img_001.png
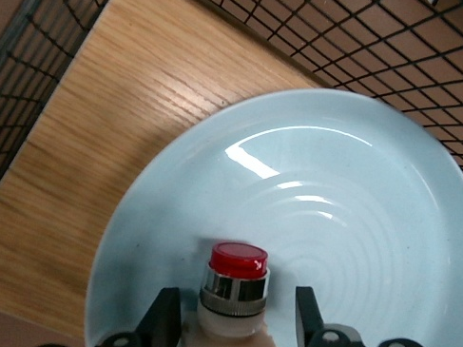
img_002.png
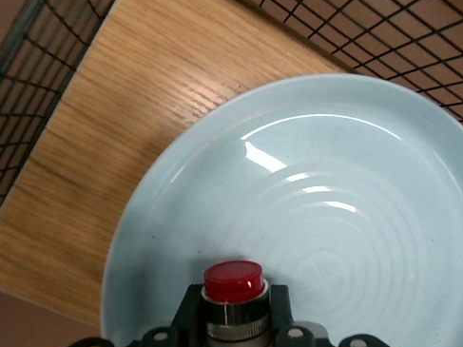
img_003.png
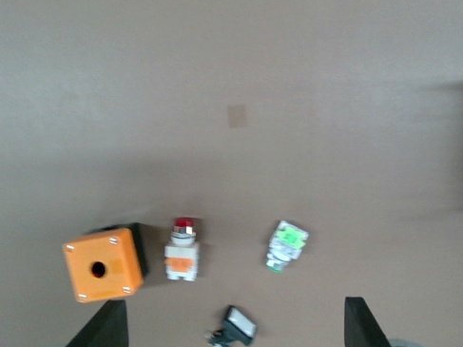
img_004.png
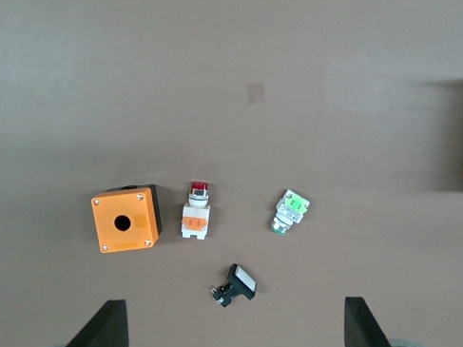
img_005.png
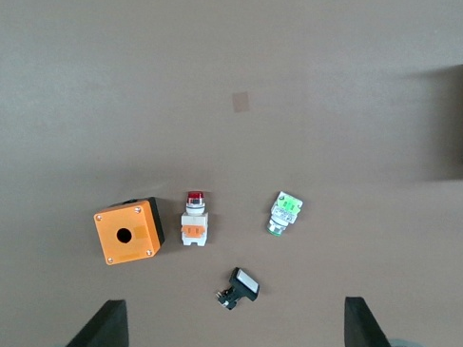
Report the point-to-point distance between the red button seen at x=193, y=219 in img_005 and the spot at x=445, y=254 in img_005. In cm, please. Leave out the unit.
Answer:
40.8
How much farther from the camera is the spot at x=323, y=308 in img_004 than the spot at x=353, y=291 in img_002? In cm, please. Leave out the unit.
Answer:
41.6
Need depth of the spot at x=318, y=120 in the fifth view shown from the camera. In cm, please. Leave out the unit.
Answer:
55.4
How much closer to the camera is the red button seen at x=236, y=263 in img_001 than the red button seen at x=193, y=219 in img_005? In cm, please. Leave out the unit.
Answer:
41.9
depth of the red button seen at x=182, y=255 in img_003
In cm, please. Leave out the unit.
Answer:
48.9
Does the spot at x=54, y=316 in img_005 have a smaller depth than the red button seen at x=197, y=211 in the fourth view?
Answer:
No
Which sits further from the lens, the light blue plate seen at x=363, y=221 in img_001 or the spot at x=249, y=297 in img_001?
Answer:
light blue plate seen at x=363, y=221 in img_001
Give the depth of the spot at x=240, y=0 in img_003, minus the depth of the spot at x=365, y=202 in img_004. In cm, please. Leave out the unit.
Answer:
-9.8
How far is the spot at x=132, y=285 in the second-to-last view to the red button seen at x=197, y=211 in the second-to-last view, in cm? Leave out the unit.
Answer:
16.6
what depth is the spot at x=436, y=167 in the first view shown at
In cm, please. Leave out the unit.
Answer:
17.0
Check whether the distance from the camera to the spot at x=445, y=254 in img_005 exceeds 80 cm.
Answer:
No
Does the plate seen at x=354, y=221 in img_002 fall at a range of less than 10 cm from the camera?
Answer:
No
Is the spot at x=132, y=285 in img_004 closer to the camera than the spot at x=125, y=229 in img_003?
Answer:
No
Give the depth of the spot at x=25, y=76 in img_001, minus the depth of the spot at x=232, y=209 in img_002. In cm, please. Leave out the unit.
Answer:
-2.6
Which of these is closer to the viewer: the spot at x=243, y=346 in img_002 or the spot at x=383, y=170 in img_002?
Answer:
spot at x=243, y=346 in img_002
